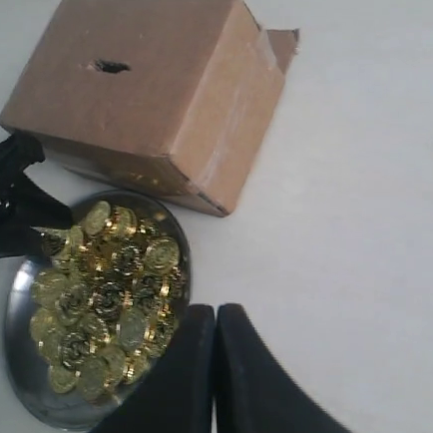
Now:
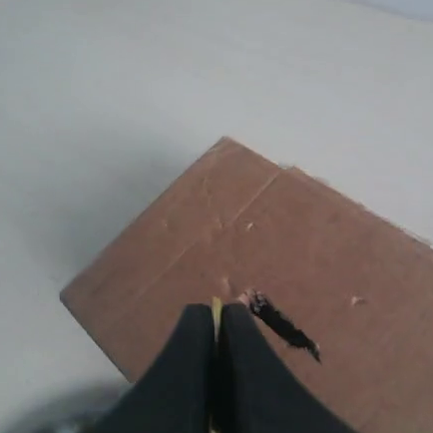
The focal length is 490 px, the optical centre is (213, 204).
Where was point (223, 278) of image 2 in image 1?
[78, 64]
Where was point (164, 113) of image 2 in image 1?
hidden
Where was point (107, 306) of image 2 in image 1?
[22, 109]
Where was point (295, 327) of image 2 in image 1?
[116, 63]
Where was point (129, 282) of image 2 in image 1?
[30, 93]
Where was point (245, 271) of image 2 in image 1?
[88, 54]
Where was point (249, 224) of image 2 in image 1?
[87, 31]
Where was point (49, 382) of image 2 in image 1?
hidden
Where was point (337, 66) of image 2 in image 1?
out of view
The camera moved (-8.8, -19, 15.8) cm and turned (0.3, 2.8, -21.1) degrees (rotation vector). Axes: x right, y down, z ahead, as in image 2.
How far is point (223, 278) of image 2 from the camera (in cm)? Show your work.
Match in image 1: (78, 64)
Lens distortion: small
Corrected for the turn = (78, 64) rotated by (-0.3, -2.8, 21.1) degrees = (113, 21)
Parallax in y = 21 - 278 = -257 px
Pixels from centre = 21 - 204 = -183 px
Depth = (focal length * move down - pixels from centre * move ahead) / parallax = (490 * (-19) - (-183) * 15.8) / (-257) = (-9310 - (-2891.4)) / (-257) = -6418.6 / (-257) = 25.0 cm
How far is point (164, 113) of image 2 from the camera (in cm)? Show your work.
Match in image 1: hidden, so can't triangulate
Depth ≈ 48.7 cm
